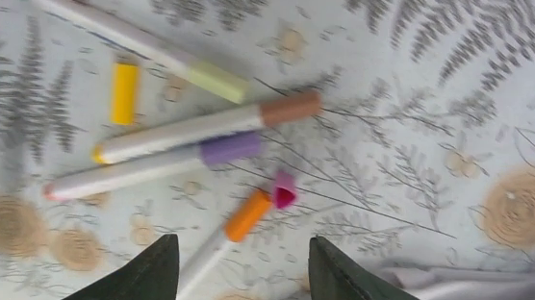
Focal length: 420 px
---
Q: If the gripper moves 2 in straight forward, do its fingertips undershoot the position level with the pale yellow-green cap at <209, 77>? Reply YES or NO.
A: YES
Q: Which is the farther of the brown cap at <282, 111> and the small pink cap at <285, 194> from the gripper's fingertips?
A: The brown cap
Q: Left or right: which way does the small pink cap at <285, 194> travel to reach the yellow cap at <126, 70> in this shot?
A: Left
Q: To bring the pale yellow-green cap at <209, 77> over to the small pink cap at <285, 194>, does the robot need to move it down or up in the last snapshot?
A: Down
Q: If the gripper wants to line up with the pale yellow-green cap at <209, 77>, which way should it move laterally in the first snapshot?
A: Left
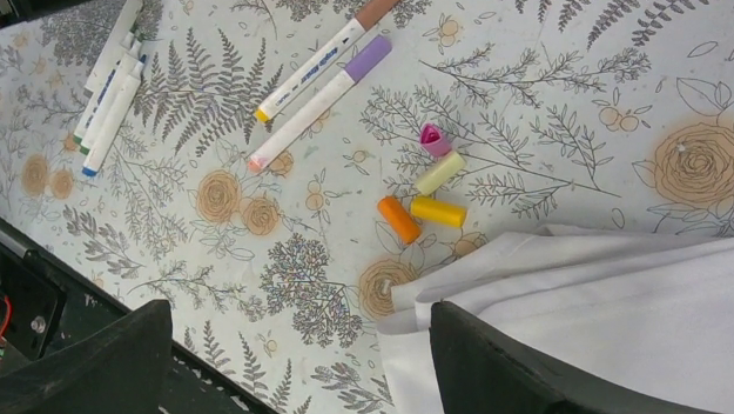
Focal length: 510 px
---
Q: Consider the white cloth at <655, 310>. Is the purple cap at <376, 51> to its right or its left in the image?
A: Left
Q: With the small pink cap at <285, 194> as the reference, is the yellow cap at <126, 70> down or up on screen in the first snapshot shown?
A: Up
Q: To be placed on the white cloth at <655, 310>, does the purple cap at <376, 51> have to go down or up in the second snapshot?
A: Down
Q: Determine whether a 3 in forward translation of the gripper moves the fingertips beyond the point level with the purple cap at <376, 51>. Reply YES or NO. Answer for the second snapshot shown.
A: NO
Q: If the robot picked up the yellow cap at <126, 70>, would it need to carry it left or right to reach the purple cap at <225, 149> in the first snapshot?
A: Right
